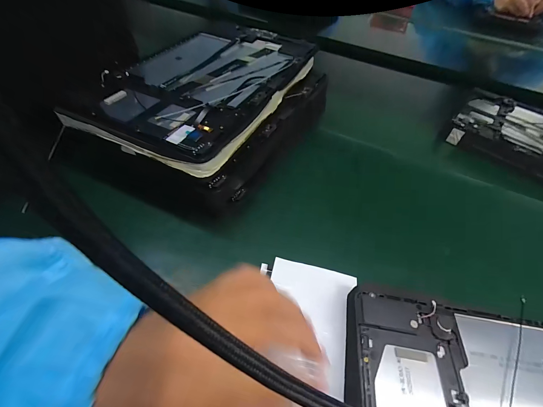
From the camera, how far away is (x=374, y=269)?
233mm

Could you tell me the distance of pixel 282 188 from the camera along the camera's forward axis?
284 millimetres

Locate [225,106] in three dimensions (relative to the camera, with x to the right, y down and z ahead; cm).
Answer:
(-4.0, -8.3, 22.8)

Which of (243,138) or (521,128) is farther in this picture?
(521,128)

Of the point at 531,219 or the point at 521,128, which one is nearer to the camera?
the point at 531,219

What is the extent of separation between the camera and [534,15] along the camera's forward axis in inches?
29.90

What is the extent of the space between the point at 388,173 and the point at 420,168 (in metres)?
0.045

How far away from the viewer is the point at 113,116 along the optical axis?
8.41 inches

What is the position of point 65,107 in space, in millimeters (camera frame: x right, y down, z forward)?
(-171, -80, 221)

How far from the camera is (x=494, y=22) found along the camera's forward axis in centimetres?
80.6

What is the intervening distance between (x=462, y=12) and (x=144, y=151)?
1.119 m

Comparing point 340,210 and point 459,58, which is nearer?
point 340,210

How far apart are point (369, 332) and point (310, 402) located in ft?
0.378

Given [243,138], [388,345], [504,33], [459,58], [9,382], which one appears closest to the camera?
[9,382]

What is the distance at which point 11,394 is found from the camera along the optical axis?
0.362 feet

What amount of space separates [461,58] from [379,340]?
1.263 m

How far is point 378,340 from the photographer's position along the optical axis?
17.1 cm

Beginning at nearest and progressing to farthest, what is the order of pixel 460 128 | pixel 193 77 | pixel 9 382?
pixel 9 382
pixel 193 77
pixel 460 128

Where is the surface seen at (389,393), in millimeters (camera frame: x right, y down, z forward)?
(68, 111, 155)

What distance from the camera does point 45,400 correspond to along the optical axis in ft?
0.377

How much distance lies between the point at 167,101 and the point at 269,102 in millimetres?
91

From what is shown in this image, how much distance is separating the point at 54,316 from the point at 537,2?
1238 millimetres

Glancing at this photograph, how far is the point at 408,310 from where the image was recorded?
0.606 ft
